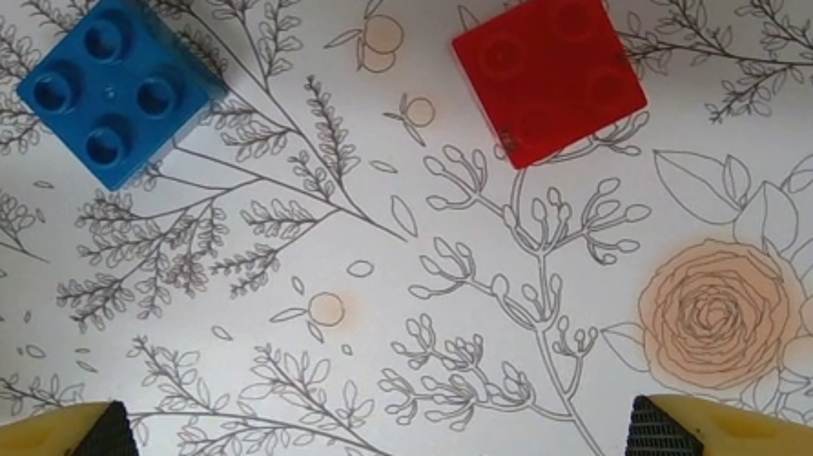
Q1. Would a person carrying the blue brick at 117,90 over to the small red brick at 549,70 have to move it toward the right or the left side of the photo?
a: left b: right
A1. b

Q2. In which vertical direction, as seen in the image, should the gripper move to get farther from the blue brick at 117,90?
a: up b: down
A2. b

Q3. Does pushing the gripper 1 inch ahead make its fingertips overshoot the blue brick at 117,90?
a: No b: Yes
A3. a

